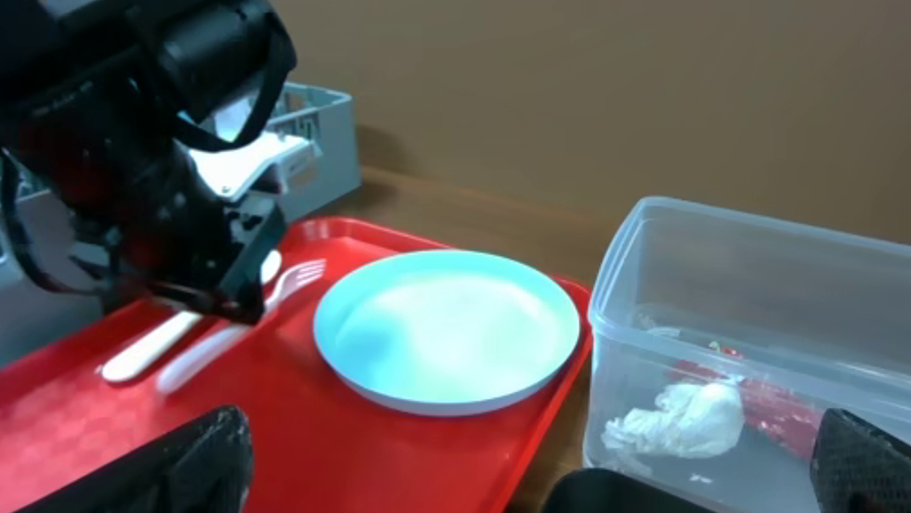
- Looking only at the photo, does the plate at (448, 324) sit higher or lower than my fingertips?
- Higher
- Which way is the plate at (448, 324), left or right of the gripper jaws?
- Left
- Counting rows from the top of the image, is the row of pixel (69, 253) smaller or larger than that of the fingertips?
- Smaller
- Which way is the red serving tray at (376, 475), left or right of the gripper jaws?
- Left
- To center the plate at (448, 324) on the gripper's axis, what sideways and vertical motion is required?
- 6.3 centimetres to the left, 17.6 centimetres down
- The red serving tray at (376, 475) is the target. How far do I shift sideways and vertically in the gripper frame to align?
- 8.3 centimetres to the left, 17.8 centimetres down
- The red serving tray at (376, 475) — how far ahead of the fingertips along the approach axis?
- 15.0 centimetres
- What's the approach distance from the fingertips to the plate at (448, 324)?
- 28.6 centimetres
